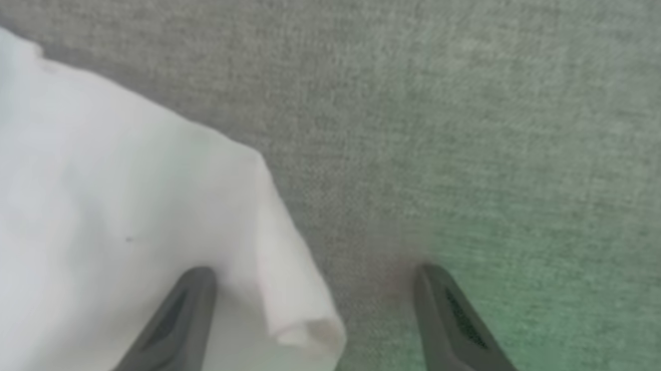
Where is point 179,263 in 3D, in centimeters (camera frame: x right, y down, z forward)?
(-3.0, 1.6, 9.7)

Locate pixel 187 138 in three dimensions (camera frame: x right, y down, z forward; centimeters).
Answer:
(-3.0, -1.0, 10.0)

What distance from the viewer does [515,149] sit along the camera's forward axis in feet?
0.341

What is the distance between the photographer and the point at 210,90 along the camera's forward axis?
105 millimetres

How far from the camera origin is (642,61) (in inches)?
4.07

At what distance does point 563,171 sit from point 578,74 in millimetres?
20

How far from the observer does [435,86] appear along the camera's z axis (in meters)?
0.104

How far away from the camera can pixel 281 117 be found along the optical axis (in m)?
0.105

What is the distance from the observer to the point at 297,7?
0.103 metres

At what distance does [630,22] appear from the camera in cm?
10.3

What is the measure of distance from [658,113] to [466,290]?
0.053 meters

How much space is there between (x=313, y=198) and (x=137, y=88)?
0.045 metres

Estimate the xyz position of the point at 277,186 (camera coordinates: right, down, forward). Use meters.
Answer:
(-0.011, 0.000, 0.105)

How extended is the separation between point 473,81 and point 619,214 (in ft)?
0.133

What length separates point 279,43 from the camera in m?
0.104

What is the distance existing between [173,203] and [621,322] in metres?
0.096

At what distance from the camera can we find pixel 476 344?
0.275ft

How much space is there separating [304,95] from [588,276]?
0.230ft
